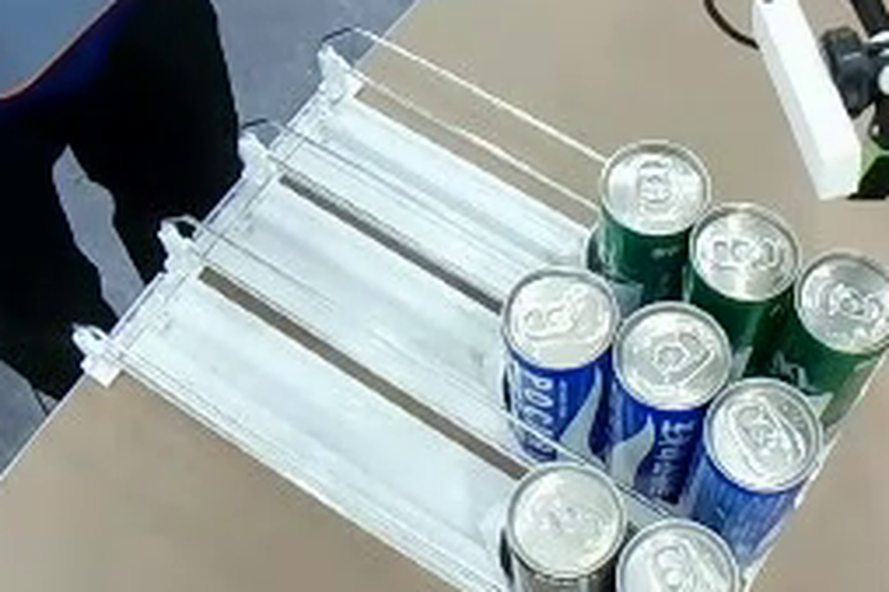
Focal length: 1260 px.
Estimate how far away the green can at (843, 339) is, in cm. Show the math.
Actual size: about 4.4 cm
Edges: (792, 308), (876, 360)
Size in the image = sqrt((876 - 792)^2 + (360 - 308)^2) = 99 px
Distance = focal length * actual size / size in the image = 1260 * 4.4 / 99 = 56.0 cm
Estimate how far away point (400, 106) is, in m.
0.765
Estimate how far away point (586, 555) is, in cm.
52.9
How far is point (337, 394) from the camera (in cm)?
68.6
